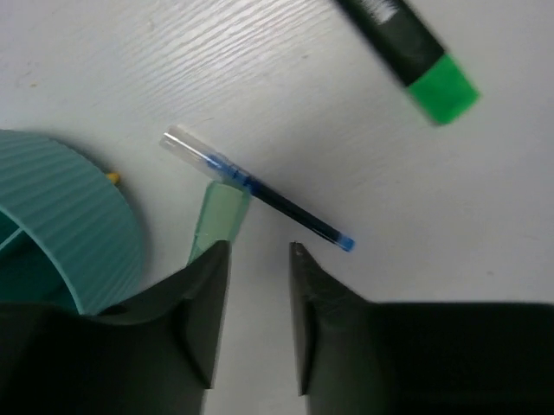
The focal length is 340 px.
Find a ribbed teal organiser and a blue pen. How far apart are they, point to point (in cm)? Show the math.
Ribbed teal organiser: pixel (72, 250), depth ≈ 14.3 cm
Blue pen: pixel (177, 140), depth ≈ 21.1 cm
Offset across the image ≈ 6.6 cm
Depth offset = 21.1 - 14.3 = 6.8 cm
Total distance = √(offset across the image² + depth offset²) = √(6.6² + 6.8²) = 9.5 cm
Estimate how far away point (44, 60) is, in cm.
19.6
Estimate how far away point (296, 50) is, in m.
0.19
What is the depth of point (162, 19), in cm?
18.6
